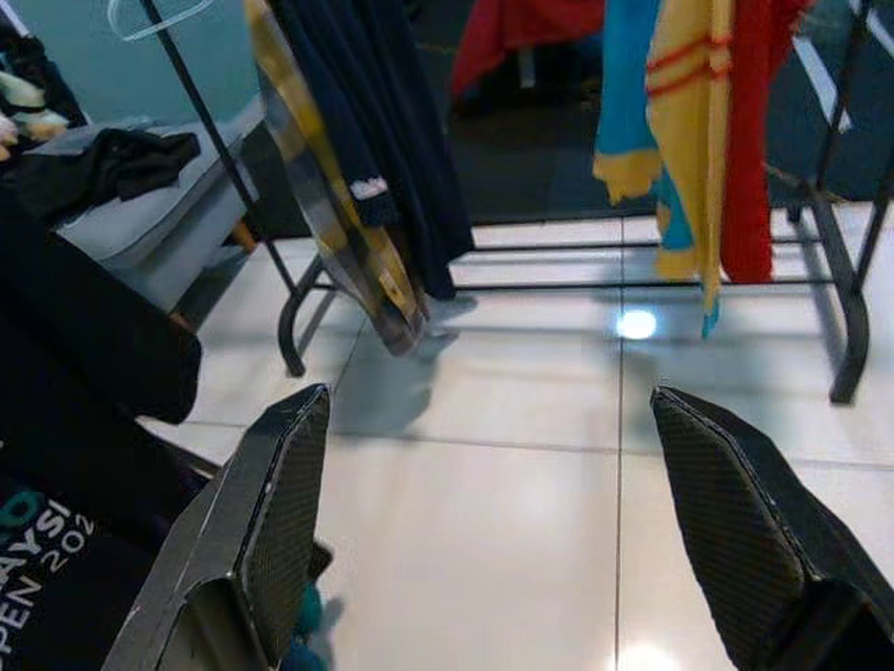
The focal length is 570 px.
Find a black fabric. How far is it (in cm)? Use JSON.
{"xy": [113, 338], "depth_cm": 43.2}
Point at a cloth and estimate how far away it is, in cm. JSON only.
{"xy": [361, 259], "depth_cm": 80.3}
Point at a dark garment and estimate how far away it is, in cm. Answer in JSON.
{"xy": [126, 164], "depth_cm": 112.3}
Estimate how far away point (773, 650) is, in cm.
7.8
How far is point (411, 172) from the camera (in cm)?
81.6
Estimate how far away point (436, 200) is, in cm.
89.9
